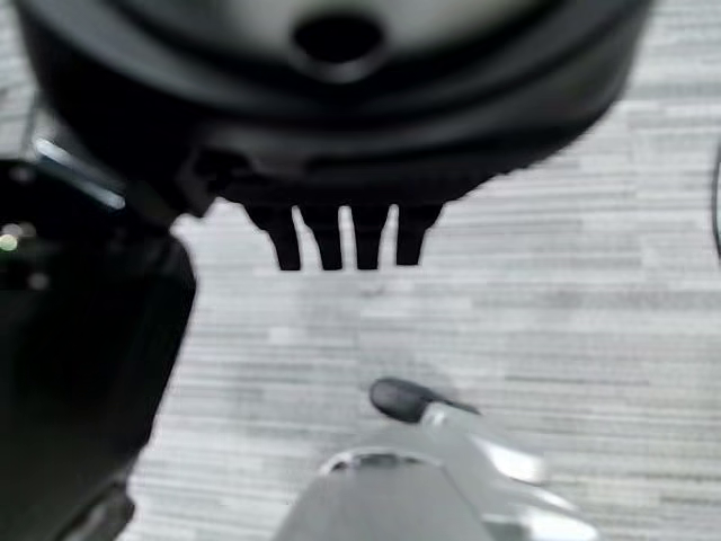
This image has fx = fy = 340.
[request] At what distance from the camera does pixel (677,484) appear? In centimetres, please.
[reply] Roughly 52 cm.
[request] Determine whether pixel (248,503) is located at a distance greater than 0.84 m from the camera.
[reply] No.
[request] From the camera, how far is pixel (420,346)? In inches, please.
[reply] Looks like 25 in.
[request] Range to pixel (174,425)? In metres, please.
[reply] Looks like 0.71 m.
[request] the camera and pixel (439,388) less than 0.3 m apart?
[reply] No.
